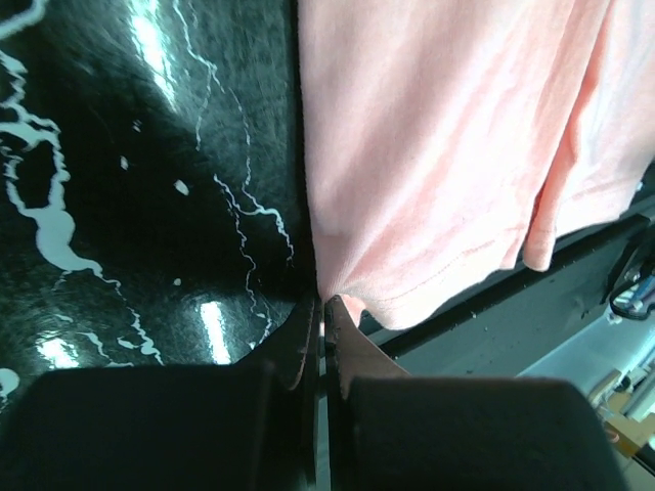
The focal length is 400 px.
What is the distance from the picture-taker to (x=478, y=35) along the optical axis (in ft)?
0.39

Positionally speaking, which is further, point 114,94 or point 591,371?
point 591,371

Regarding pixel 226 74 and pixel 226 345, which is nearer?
pixel 226 74

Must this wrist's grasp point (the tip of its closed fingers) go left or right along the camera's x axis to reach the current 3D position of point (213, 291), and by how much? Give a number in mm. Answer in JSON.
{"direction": "left", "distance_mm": 35}

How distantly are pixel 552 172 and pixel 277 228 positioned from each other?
0.14 metres

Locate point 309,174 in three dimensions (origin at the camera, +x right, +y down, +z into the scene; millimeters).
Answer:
(-6, -22, 119)

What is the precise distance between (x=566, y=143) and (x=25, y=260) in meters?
0.21

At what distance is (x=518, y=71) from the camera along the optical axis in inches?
5.67

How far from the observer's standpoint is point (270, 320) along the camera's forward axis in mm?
147

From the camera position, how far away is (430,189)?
0.14m

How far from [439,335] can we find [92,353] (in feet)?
0.58

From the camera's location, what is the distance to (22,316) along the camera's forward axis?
9.7cm

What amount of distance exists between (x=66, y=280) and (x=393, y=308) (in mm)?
110

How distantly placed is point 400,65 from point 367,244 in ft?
0.18

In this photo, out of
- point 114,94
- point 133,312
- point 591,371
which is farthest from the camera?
point 591,371

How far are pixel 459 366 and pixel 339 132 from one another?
0.21 m

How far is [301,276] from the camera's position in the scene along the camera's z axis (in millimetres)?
144

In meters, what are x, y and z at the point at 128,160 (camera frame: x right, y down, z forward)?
(-0.047, -0.021, 0.092)

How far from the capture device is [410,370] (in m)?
0.23

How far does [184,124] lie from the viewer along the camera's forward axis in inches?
3.75

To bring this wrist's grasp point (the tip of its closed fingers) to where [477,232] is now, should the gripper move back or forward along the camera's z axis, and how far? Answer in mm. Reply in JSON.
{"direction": "forward", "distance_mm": 28}

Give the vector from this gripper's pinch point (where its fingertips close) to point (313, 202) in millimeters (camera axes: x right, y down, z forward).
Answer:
(-3, -34, -26)

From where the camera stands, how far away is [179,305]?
0.12 meters

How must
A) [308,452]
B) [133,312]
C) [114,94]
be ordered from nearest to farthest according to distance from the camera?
[308,452] → [114,94] → [133,312]

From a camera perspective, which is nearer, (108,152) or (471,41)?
(108,152)

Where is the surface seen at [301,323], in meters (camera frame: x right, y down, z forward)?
(-0.007, 0.020, 0.105)

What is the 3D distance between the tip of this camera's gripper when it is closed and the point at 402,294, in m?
0.03
